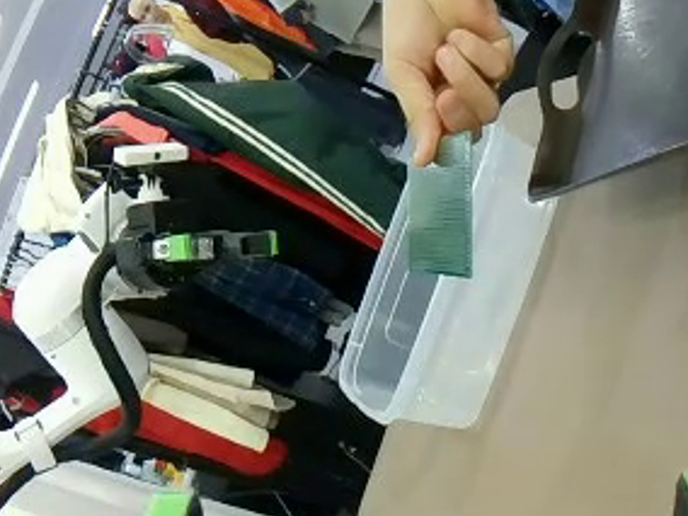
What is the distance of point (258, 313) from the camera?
2.023m

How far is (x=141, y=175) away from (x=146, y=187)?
1.5cm

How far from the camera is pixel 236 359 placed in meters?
2.129

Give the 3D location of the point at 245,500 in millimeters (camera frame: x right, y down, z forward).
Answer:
(-306, 735, 2583)

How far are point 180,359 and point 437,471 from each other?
123.0cm

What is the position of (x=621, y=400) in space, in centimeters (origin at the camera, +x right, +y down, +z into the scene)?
(21.7, 11.4, 65.8)

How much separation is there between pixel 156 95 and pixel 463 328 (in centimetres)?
132.7

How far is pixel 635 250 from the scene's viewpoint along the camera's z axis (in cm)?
71.1

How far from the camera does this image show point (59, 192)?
1.968 metres

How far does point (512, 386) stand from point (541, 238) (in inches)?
6.07

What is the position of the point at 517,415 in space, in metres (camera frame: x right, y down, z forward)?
(0.162, 0.149, 0.804)

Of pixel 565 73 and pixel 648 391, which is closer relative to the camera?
pixel 648 391

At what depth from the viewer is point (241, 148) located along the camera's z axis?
1.942 metres

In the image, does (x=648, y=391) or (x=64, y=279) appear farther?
(x=64, y=279)

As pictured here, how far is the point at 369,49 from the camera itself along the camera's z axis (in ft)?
11.351

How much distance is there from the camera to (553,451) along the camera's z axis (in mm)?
719

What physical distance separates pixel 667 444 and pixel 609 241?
232 millimetres

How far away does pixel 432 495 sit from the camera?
0.910m

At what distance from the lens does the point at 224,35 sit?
377.1 centimetres

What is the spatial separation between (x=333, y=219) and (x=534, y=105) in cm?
99.8
